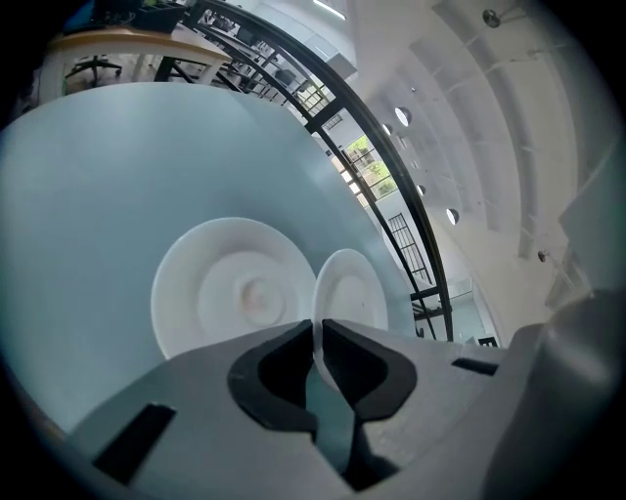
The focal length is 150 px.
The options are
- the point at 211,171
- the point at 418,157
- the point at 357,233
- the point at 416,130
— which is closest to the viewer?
the point at 211,171

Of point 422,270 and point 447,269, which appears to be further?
point 422,270

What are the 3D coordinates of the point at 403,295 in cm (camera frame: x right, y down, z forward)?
(45.5, 24.1, 67.8)

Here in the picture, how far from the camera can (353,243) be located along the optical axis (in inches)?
15.29

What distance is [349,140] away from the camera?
578.7 centimetres

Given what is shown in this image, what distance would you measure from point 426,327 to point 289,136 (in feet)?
19.422

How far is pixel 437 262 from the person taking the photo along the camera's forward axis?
84.8 centimetres

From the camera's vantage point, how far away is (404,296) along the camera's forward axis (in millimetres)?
698

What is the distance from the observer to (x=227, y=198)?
150mm

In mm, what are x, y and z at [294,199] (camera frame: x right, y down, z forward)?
(-35, -87, 255)

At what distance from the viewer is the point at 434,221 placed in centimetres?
539.5

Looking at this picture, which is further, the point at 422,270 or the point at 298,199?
the point at 422,270

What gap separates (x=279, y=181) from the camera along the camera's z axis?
0.240 metres

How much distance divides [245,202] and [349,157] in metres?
7.818

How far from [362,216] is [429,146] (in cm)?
639.8

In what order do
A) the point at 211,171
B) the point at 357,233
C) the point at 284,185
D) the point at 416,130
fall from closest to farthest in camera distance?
the point at 211,171 → the point at 284,185 → the point at 357,233 → the point at 416,130

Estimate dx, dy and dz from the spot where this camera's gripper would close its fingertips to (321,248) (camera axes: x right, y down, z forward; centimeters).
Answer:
(0.4, -5.4, 15.1)

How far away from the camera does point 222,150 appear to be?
164 mm

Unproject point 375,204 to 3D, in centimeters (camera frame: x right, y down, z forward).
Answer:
(33.9, -24.8, 78.1)

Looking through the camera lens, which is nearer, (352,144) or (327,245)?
(327,245)

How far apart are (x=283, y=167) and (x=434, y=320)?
19.128 feet

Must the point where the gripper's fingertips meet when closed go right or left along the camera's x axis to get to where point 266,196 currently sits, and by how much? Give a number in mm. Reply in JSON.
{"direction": "left", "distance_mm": 77}

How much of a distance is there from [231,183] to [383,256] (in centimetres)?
62.7

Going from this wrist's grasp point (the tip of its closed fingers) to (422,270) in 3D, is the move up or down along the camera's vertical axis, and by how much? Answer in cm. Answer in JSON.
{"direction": "down", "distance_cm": 73.8}

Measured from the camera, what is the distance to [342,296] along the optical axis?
0.161 metres

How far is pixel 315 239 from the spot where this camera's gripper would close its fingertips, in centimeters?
16.3

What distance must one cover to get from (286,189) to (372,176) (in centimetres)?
790.9
